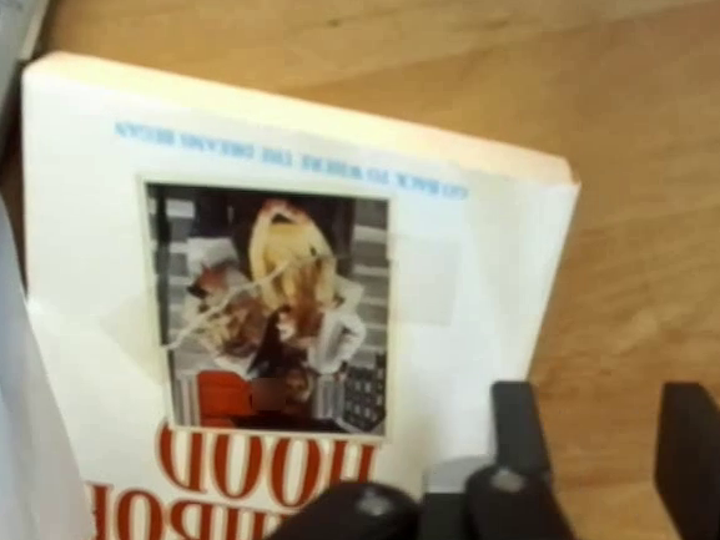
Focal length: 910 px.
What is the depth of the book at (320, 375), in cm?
19.5
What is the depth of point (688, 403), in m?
0.158
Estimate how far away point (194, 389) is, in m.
0.198
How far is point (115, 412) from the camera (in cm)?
20.0
